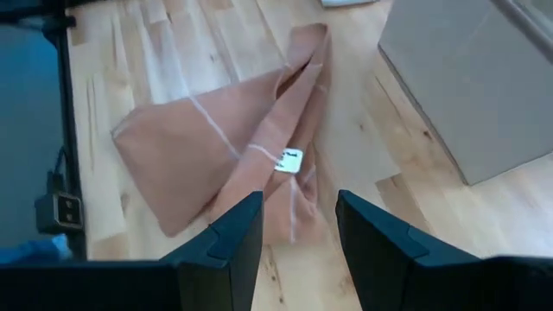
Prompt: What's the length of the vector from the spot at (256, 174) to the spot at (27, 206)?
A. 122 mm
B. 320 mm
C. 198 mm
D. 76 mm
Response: B.

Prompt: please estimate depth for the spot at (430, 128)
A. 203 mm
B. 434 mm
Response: B.

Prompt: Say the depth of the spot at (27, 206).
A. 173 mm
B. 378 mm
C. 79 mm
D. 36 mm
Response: B.

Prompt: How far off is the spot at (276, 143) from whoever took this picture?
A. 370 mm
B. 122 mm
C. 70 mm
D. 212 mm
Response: A.

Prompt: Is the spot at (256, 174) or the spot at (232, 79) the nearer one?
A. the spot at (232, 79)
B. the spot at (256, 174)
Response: B.

